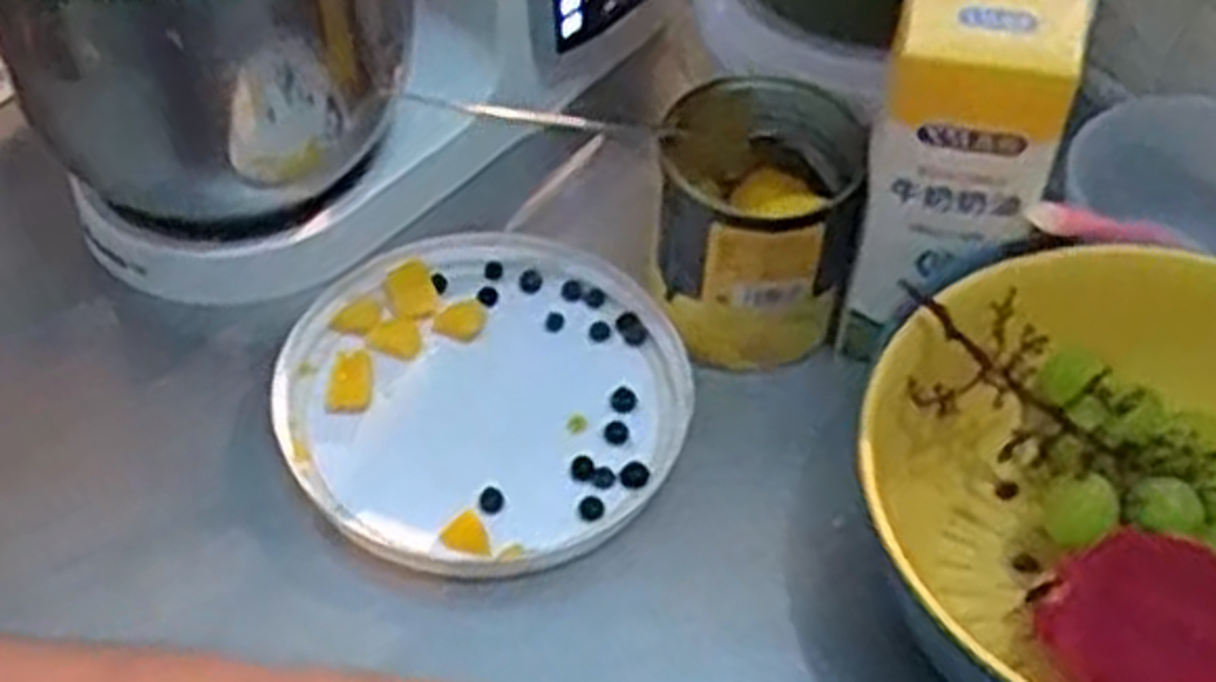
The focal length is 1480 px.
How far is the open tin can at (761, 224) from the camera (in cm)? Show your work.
Edges: (761, 76), (761, 371)
True size ≈ 14.9 cm
Apparent size = 371 - 76 = 295 px
Depth = focal length × true size / apparent size = 1480 × 14.9 / 295 = 74.8 cm
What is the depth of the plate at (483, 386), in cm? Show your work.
Edges: (269, 407), (694, 407)
True size ≈ 21.7 cm
Apparent size = 694 - 269 = 425 px
Depth = focal length × true size / apparent size = 1480 × 21.7 / 425 = 75.6 cm
